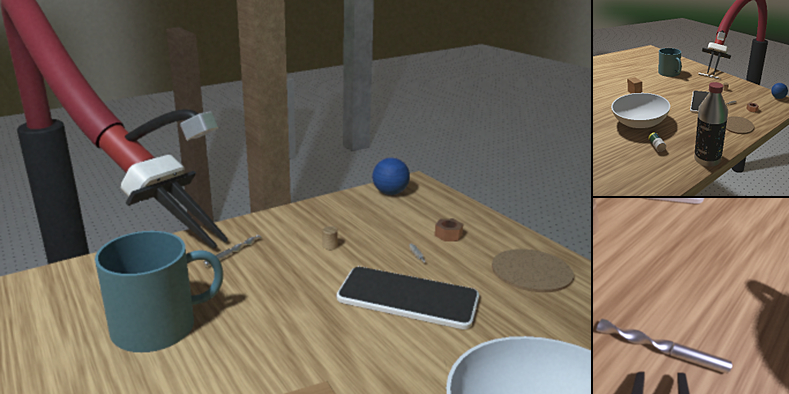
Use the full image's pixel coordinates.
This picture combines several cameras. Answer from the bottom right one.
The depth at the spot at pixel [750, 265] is 0.215 meters.
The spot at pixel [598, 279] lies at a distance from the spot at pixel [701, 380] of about 0.106 meters.
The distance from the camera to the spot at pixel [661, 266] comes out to 0.185 meters.
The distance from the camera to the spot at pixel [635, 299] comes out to 0.162 meters.
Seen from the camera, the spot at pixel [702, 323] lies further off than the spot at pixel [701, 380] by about 0.023 meters.
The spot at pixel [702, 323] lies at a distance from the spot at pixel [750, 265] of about 0.082 meters.
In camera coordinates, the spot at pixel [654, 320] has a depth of 0.157 meters.
